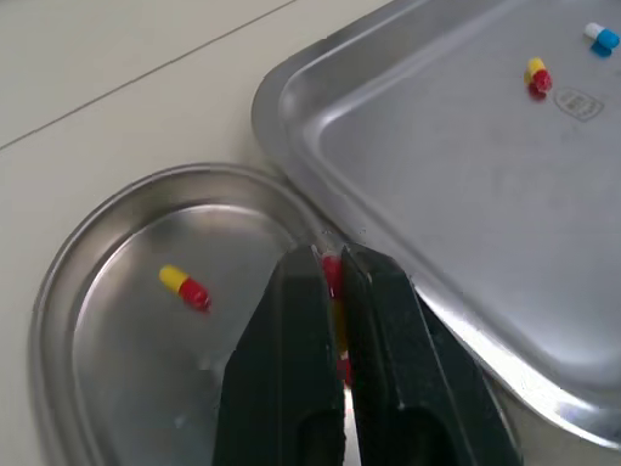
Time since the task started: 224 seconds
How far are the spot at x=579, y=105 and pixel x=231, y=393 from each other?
9.9 inches
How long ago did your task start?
224 seconds ago
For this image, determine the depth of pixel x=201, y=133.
9.4 inches
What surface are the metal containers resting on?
A cream-coloured flat surface
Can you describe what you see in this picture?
Dark gripper fingers are over a round metal dish next to a rectangular metal tray, with small two-coloured capsules in both.
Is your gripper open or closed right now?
My gripper is nearly closed, with something red and yellow visible between its fingers.
